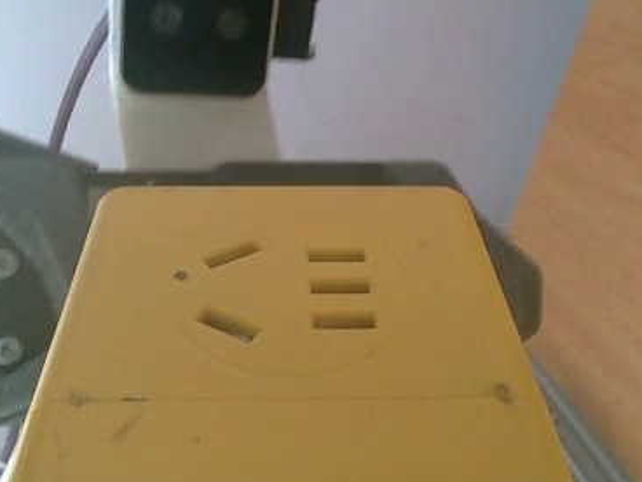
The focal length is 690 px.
estimated depth of the point at [121, 238] ... 3.7 inches
deeper object, the point at [426, 369] vs the point at [480, 135] ... the point at [480, 135]
range delta the point at [320, 61] minus the point at [252, 84] ... 17.0 inches
the point at [91, 470] ↔ the point at [320, 61] distance ... 23.4 inches
lens-to-point at [346, 397] distance ... 2.8 inches
distance from camera to the point at [91, 470] ... 2.5 inches
